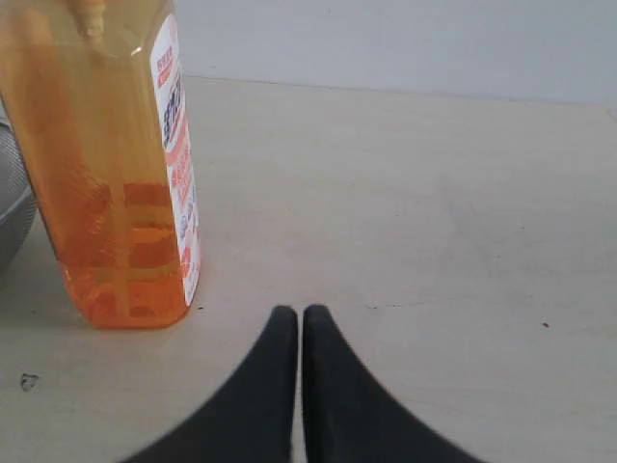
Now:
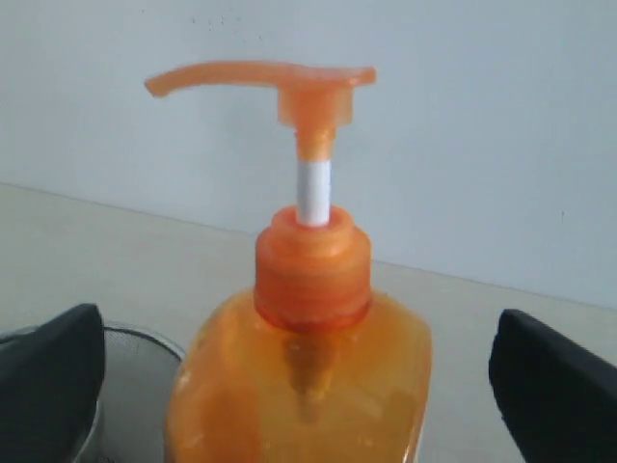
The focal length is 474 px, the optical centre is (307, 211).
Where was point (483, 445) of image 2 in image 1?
[267, 170]
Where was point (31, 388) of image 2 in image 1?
on the gripper
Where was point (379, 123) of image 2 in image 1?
out of view
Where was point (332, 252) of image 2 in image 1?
out of view
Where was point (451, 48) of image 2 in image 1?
out of view
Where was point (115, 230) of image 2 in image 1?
out of view
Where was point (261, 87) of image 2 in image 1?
out of view
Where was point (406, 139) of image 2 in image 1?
out of view
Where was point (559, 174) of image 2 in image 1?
out of view
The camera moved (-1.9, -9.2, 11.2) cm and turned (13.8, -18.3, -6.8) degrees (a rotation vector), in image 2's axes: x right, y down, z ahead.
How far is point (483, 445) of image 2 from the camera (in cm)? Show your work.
In image 1: (267, 170)
Lens distortion: small
With the camera's turn undone = (267, 170) rotated by (-13.8, 18.3, 6.8) degrees = (420, 291)
Shift in y = 291 - 445 = -154 px
Pixels from centre = 291 - 211 = 80 px
Depth = (focal length * move down - pixels from centre * move ahead) / shift = (474 * (-9.2) - 80 * 11.2) / (-154) = (-4360.8 - 896) / (-154) = -5256.8 / (-154) = 34.1 cm
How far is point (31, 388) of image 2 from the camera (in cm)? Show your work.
In image 1: it moves with the camera, so can't triangulate
Estimated depth ≈ 8.9 cm
